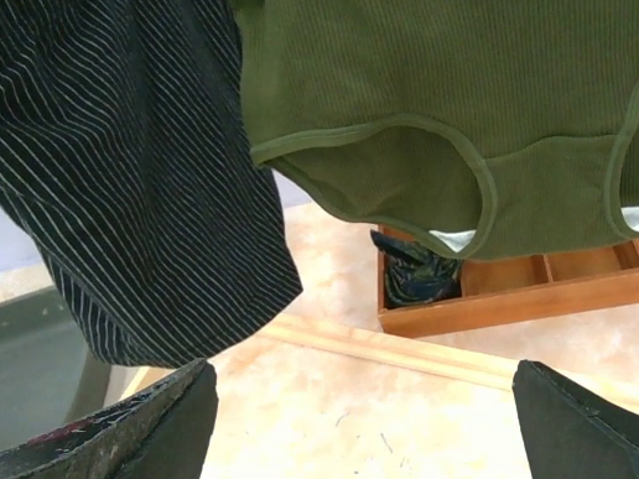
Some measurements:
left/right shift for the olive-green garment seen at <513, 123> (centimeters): right by 6.3
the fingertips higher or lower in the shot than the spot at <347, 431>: higher
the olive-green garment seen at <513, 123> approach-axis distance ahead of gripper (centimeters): 13.8
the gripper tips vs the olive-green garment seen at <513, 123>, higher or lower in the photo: lower
